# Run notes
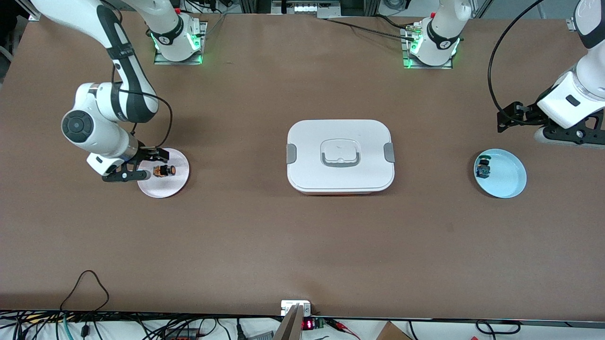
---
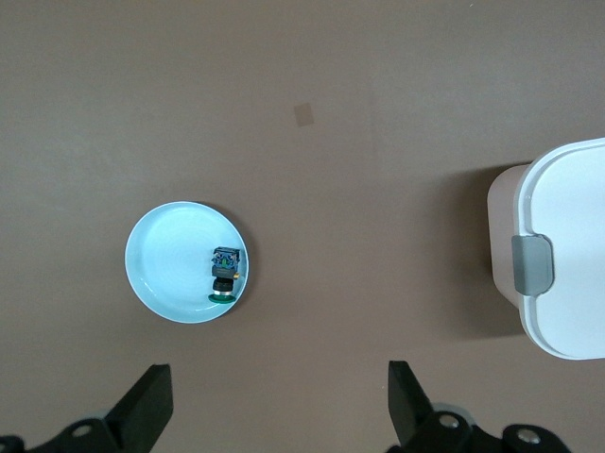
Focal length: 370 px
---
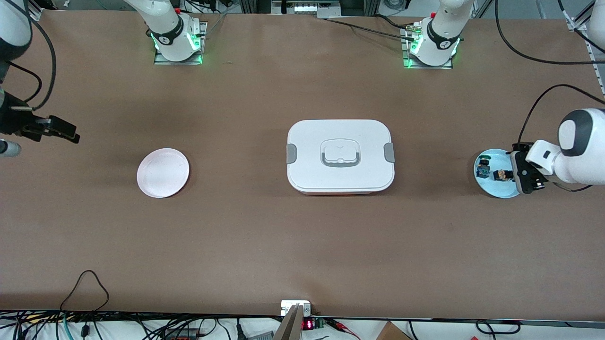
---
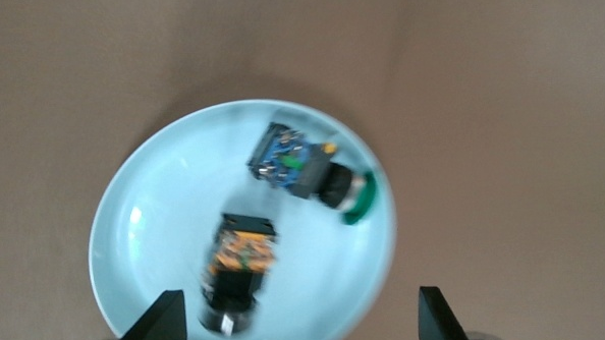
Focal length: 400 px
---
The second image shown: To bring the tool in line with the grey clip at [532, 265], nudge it right.
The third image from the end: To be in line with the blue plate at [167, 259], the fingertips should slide 20.0 cm to the left.
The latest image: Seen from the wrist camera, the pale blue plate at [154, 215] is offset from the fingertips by 9.4 cm to the left.
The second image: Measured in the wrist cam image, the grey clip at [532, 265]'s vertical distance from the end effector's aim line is 0.7 cm up.
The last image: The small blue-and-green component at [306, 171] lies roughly 8.4 cm from the fingertips.
